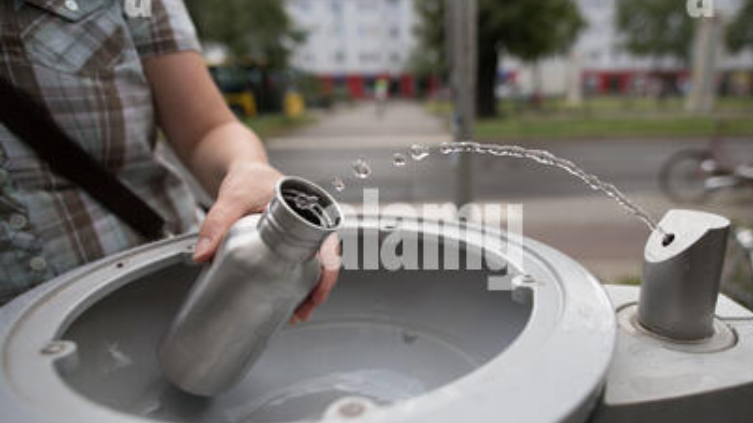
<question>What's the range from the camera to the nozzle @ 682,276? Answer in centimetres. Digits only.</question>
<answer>47.5</answer>
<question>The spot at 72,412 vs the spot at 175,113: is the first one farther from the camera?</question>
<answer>no</answer>
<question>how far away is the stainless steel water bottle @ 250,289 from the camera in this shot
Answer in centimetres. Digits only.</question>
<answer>45.6</answer>
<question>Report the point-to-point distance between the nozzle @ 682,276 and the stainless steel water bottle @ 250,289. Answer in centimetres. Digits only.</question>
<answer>31.3</answer>
